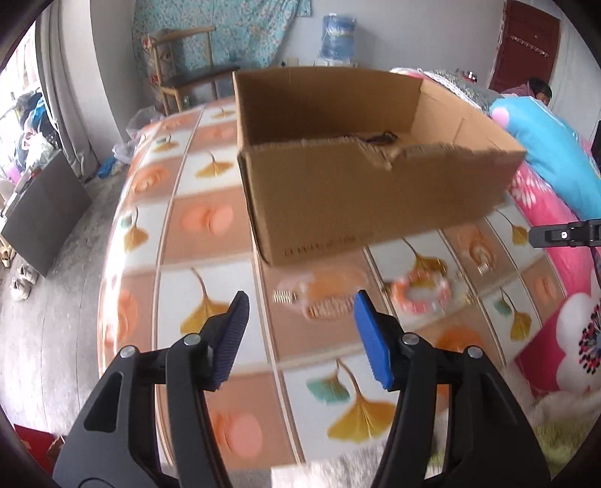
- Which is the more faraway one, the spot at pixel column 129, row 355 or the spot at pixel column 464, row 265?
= spot at pixel column 464, row 265
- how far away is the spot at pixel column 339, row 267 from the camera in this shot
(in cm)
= 19.8
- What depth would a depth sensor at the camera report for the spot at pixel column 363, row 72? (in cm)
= 26.2
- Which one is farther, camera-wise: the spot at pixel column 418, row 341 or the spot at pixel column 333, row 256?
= spot at pixel column 333, row 256
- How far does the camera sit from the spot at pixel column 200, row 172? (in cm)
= 27.7
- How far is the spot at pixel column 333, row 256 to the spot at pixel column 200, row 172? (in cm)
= 20.6
